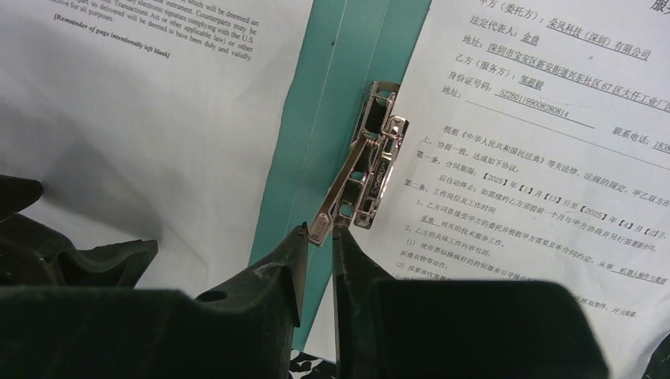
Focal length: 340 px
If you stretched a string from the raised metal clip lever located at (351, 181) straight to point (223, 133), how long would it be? 0.083 m
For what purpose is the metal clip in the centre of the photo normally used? Holding papers in place
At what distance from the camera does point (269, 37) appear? 0.183 m
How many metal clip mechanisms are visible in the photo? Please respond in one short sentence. There is one metal clip mechanism visible.
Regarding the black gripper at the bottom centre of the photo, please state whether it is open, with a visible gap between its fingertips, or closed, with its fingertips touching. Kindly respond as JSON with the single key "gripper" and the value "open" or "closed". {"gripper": "open"}
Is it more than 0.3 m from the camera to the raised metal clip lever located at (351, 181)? no
